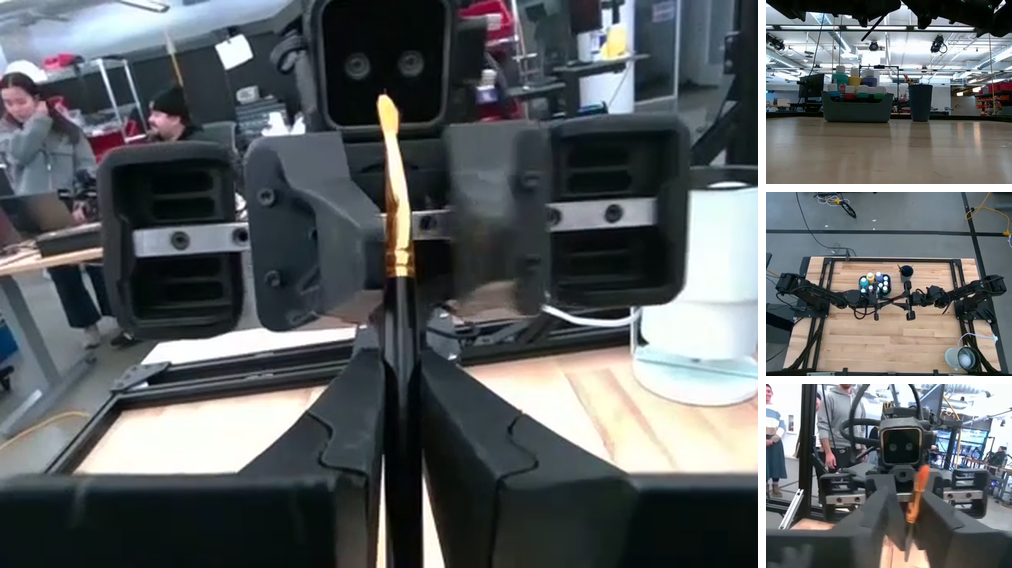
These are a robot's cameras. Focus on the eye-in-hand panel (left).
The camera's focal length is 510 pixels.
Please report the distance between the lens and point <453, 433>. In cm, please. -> 7.4
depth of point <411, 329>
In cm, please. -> 10.5
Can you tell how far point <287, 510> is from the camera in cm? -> 3.4
